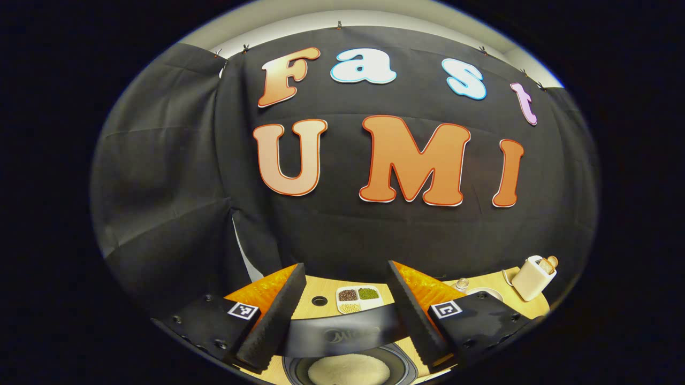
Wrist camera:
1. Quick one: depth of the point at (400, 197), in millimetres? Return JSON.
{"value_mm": 529}
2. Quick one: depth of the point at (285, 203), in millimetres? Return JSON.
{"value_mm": 649}
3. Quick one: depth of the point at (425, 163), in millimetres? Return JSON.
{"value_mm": 484}
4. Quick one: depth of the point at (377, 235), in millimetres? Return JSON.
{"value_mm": 579}
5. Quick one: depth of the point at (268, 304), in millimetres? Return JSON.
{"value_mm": 77}
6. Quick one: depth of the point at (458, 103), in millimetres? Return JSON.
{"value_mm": 415}
